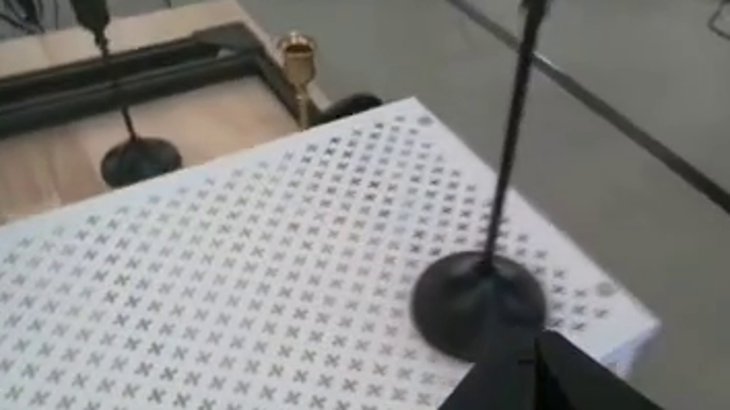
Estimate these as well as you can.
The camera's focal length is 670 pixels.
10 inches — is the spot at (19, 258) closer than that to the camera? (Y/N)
N
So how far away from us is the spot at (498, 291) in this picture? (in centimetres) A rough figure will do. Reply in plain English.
Along the camera's viewing axis, the spot at (498, 291) is 31 centimetres out.
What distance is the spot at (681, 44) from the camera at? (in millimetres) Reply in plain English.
Relative to the camera, the spot at (681, 44) sits at a depth of 2617 millimetres.
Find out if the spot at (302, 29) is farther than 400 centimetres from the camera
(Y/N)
N
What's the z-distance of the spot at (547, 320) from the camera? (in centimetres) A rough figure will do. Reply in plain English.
In camera coordinates, the spot at (547, 320) has a depth of 33 centimetres.
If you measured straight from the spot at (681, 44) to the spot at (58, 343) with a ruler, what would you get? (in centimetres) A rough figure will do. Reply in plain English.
The estimated distance from the spot at (58, 343) to the spot at (681, 44) is 280 centimetres.
